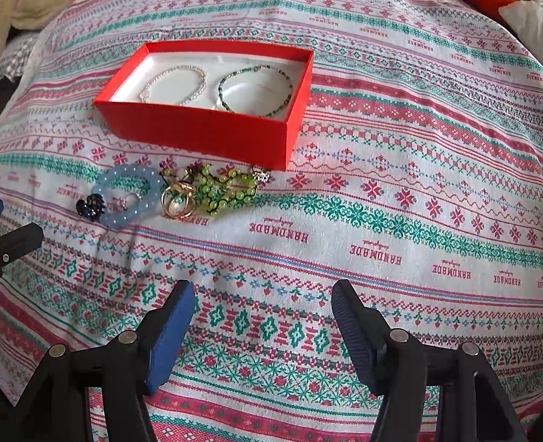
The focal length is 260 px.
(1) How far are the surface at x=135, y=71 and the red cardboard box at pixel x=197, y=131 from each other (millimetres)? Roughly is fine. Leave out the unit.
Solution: 119
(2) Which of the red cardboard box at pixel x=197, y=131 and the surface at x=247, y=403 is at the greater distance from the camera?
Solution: red cardboard box at pixel x=197, y=131
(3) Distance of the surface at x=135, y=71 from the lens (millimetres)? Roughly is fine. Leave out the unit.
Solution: 209
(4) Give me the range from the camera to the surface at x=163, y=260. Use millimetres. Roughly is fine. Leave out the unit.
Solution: 183
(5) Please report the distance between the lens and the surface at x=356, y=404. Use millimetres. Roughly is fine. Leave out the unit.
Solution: 134
